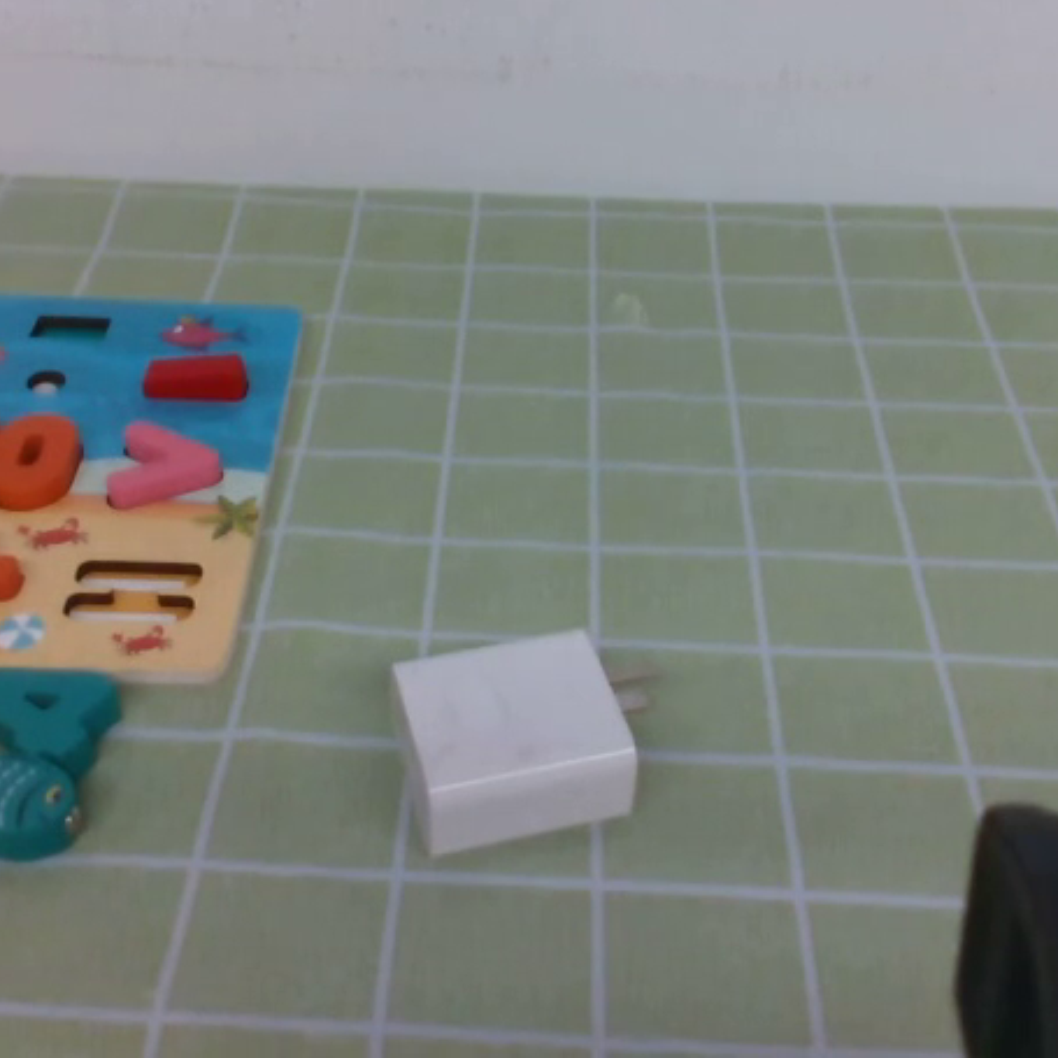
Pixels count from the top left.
Quick one: is the white charger under 2.9 cm wide?
[a] Yes
[b] No
-> b
The red fish at <194, 331> from the board at <17, 482>, distance?
[a] 9.7 cm
[b] 14.5 cm
[c] 6.5 cm
-> a
For the white charger and the red fish at <194, 331>, which is farther from the camera?
[a] the red fish
[b] the white charger
-> a
